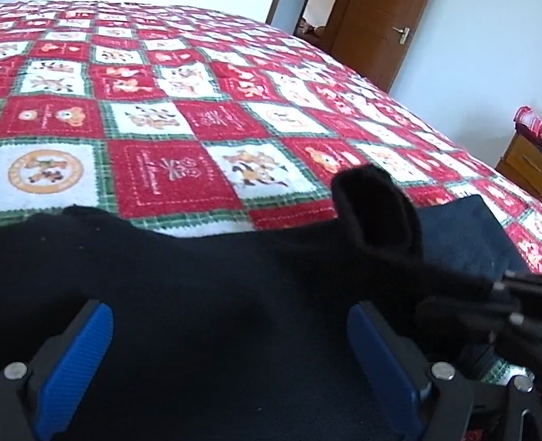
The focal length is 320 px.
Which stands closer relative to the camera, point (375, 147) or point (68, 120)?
point (68, 120)

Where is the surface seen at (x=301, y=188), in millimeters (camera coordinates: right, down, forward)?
(25, -26, 264)

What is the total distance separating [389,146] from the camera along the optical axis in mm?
422

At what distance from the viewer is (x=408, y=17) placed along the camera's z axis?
203.7 cm

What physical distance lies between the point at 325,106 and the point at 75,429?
1.695 feet

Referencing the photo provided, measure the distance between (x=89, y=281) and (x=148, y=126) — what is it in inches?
7.56

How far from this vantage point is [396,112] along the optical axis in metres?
0.692

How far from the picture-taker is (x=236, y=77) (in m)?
0.447

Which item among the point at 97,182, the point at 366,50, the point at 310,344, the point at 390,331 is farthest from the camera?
the point at 366,50

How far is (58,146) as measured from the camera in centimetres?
19.0

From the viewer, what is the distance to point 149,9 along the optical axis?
0.981m

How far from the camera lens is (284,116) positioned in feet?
1.234

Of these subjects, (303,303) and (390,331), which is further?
(303,303)

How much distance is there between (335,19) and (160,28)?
8.626 ft

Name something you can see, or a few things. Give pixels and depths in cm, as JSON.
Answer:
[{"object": "brown door", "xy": [390, 10], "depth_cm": 215.0}, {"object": "black pants", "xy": [185, 331], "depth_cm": 12.0}]

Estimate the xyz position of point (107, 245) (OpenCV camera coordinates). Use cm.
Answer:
(-7.1, 1.1, 12.7)

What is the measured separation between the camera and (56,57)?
0.330 meters

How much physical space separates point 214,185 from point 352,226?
11.6 centimetres
